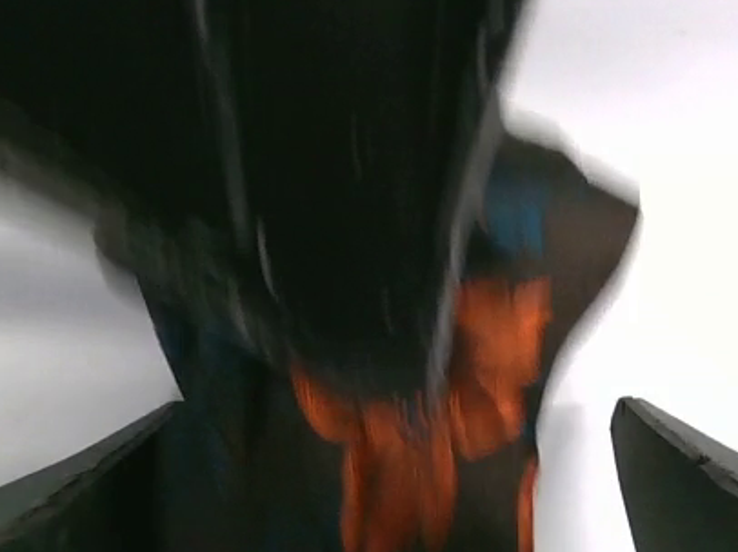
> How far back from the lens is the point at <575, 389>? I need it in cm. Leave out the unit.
16.8
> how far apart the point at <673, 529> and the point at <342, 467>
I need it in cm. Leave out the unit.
5.5
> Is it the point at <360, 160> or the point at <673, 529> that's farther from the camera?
point at <673, 529>
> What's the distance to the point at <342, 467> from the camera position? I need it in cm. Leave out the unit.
11.3
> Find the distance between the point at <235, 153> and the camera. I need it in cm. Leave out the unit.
8.1
